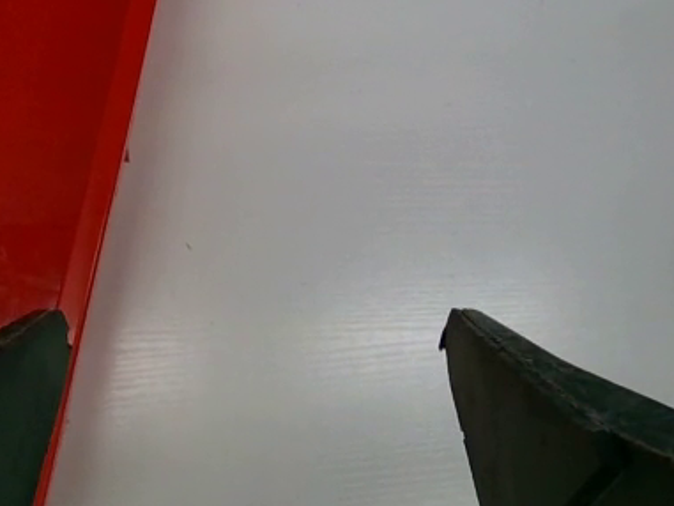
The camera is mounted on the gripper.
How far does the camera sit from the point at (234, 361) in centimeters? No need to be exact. 38 centimeters.
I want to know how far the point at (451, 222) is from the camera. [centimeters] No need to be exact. 42 centimeters.
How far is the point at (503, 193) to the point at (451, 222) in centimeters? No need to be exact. 4 centimeters.
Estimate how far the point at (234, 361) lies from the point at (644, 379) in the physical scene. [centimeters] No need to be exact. 25 centimeters.
